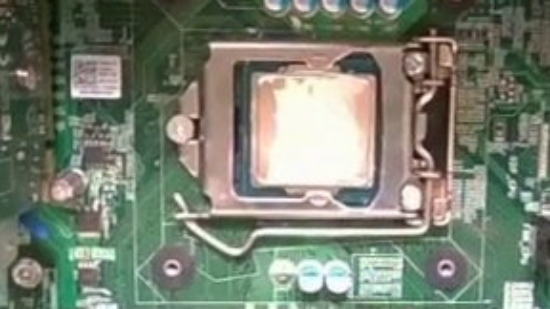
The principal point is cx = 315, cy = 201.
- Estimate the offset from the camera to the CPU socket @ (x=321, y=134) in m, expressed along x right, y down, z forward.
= [0.001, -0.017, 0.199]
